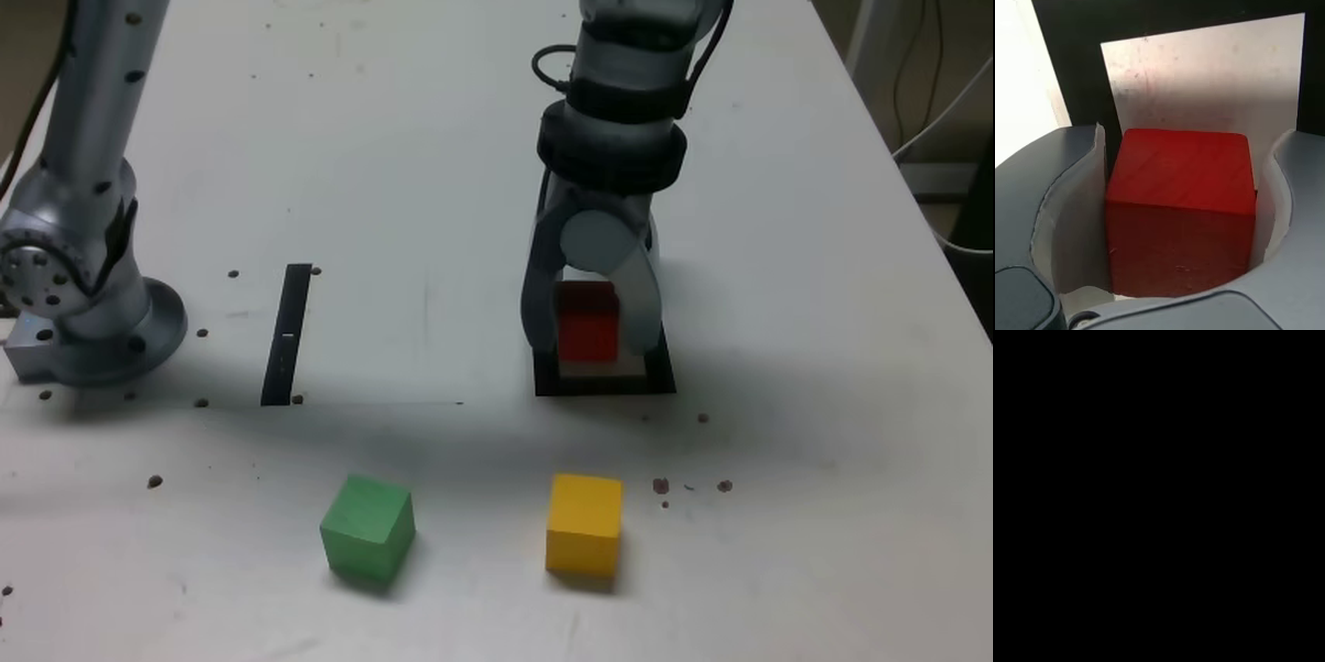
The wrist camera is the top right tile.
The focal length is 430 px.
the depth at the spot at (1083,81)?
About 14.7 centimetres

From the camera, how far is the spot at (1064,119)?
About 15.8 centimetres

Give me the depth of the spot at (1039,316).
About 6.5 centimetres

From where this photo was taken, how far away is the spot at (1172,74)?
About 14.5 centimetres

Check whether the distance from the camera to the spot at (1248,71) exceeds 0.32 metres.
No

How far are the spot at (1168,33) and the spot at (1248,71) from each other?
About 2.9 centimetres

